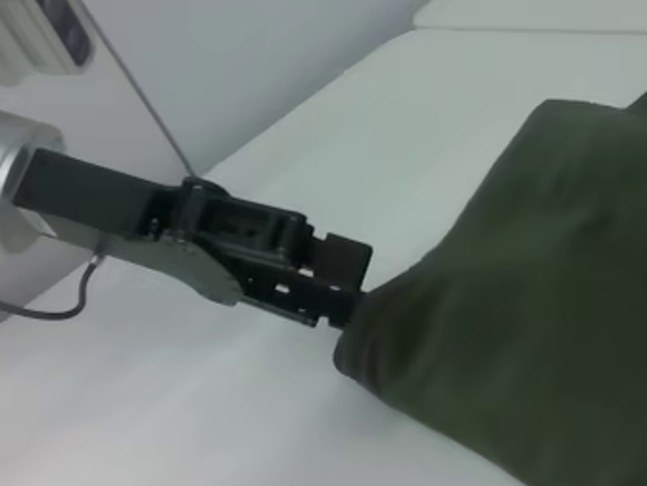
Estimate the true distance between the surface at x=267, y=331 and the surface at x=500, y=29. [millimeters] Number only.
303
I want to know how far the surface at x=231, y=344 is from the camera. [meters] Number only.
0.596
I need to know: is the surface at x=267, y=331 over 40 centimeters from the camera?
yes
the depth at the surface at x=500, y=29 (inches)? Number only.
30.5
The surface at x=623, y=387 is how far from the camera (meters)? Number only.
0.409
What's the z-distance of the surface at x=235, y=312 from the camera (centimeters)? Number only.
62.6
